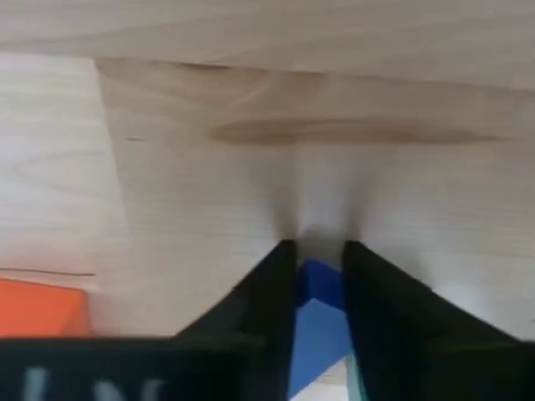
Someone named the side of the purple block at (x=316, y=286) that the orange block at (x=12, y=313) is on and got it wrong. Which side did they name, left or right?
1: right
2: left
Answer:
1: right
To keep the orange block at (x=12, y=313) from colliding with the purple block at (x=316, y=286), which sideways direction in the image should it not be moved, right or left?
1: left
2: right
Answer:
2: right
